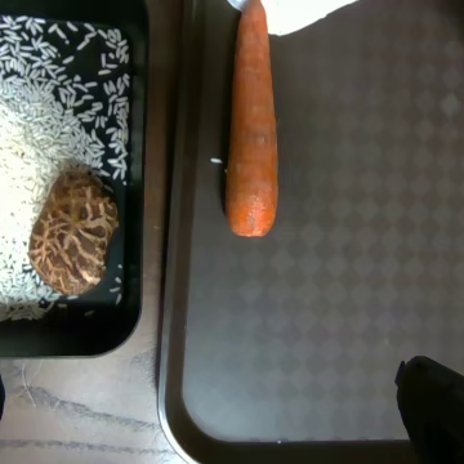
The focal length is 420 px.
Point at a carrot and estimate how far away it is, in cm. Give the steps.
Pixel: (254, 154)
Edges: (232, 118), (275, 118)
Apparent size = 275 − 232 = 43 px
Actual size ≈ 2.3 cm
Depth = focal length × actual size ÷ apparent size = 420 × 2.3 ÷ 43 = 22.5 cm
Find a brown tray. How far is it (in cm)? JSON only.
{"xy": [402, 268], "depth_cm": 26.6}
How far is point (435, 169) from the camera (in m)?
0.268
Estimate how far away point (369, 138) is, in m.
0.261
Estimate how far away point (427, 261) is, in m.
0.268
